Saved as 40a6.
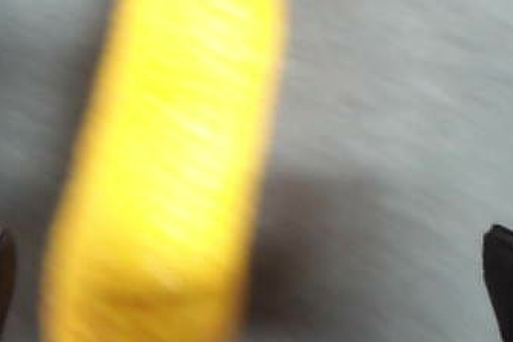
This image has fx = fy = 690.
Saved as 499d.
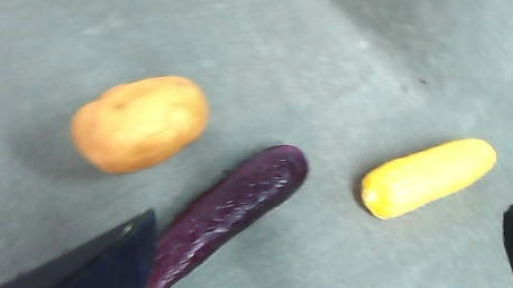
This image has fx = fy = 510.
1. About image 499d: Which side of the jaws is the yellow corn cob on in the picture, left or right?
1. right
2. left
1.
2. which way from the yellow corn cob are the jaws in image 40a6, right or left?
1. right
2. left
1.
